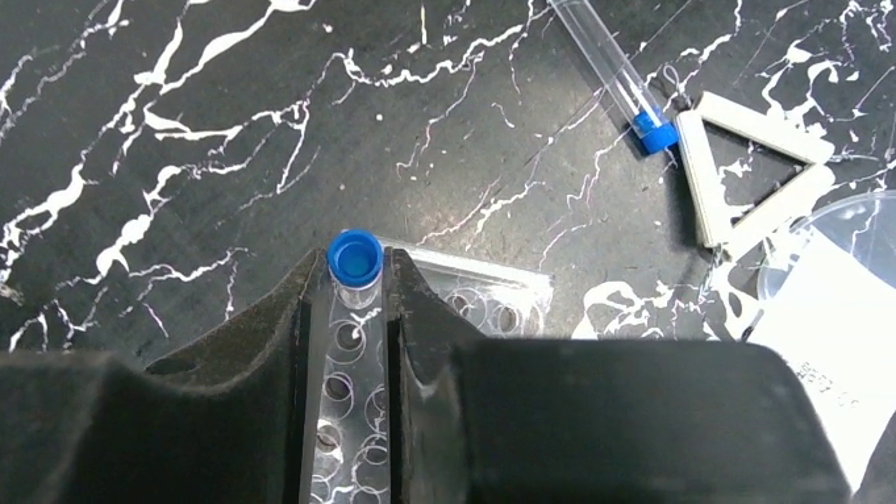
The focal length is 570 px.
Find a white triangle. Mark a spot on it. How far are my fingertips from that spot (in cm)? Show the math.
Where the fingertips would meet: pixel (353, 261), depth ≈ 14.9 cm
White triangle: pixel (787, 204), depth ≈ 22.4 cm
Forward = object depth − fingertip depth = 22.4 − 14.9 = 7.5 cm
Right of the fingertips ≈ 16.8 cm
Down from the fingertips ≈ -1.3 cm
Distance = √(forward² + right² + down²) = √(7.5² + 16.8² + (-1.3)²) = 18.4 cm
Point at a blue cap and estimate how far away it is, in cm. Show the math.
Location: (353, 248)
Edge pixels: (355, 229), (355, 286)
Size in the image = 286 − 229 = 57 px
Physical size ≈ 1.3 cm
Distance from the camera = focal length × physical size ÷ size in the image = 570 × 1.3 ÷ 57 = 13.0 cm
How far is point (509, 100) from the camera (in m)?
0.241
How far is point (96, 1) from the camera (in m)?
0.252
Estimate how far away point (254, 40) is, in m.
0.247
